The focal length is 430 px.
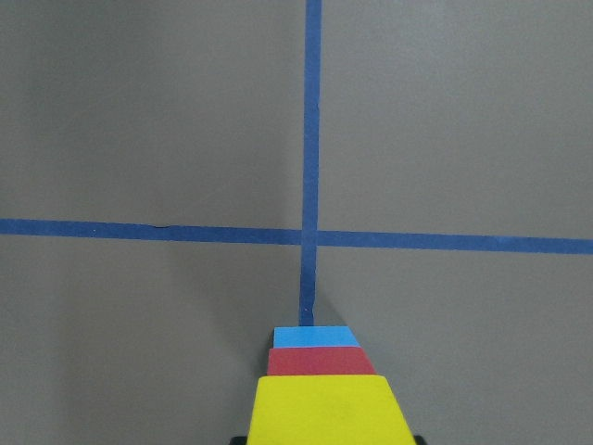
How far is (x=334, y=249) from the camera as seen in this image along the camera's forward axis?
280 mm

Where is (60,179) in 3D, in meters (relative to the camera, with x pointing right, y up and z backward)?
(-0.151, 0.029, -0.275)

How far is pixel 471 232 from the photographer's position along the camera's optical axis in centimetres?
28.2

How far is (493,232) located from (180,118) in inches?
8.51

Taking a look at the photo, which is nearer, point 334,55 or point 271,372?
point 271,372

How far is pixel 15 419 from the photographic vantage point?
28.1 centimetres

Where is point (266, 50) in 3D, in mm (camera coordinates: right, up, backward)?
(-19, 111, -274)

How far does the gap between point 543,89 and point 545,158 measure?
44 millimetres

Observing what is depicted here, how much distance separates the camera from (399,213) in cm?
28.0

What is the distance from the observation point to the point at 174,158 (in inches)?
10.86

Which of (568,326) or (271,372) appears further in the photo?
(568,326)

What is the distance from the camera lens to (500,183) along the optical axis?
281mm

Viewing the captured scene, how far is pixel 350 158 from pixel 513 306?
0.479 ft

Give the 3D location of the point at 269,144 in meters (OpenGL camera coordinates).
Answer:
(-0.018, 0.052, -0.277)

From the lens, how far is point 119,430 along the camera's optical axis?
283mm

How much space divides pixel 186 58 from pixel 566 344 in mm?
312

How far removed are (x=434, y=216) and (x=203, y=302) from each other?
0.161 m

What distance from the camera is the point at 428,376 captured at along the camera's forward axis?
28.5 cm

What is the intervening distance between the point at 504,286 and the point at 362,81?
0.164 meters

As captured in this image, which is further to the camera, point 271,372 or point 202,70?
point 202,70

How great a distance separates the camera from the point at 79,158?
0.275m
